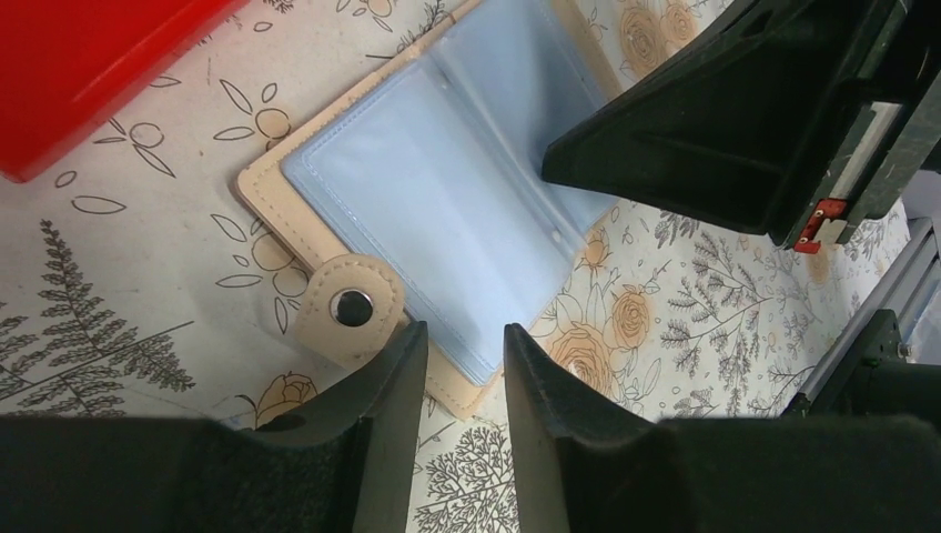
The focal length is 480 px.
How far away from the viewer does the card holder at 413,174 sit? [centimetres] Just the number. 15.8
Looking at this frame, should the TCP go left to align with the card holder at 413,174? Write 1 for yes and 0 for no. 1
